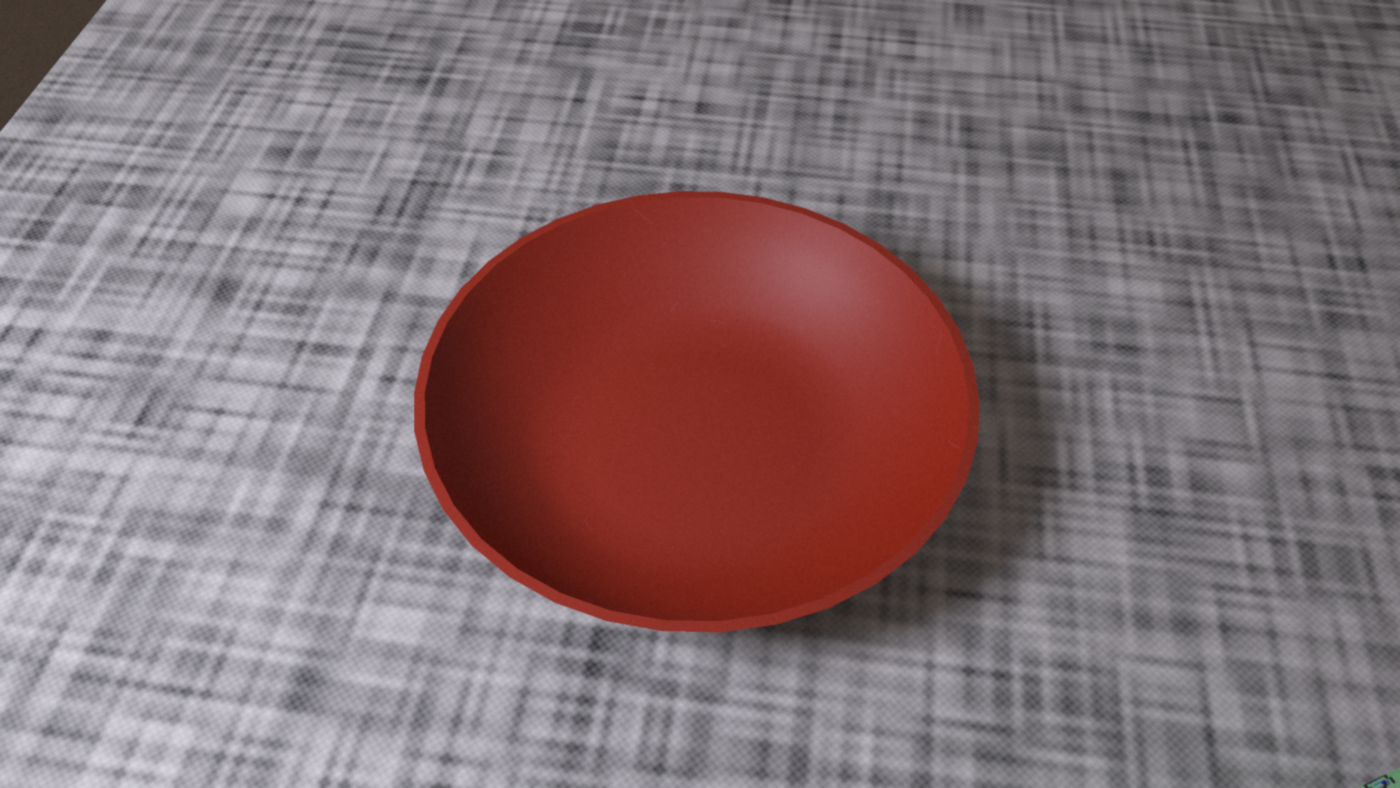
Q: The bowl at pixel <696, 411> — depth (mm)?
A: 363mm.
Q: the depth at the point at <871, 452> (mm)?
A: 348mm.
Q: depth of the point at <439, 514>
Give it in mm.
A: 343mm.
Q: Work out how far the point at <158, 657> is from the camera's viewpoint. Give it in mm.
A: 314mm.
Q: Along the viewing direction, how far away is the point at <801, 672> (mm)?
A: 313mm.
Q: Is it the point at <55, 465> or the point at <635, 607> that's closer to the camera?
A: The point at <635, 607>.
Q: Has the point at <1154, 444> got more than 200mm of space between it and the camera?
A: Yes.
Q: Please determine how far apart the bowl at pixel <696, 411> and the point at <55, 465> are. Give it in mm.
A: 193mm.
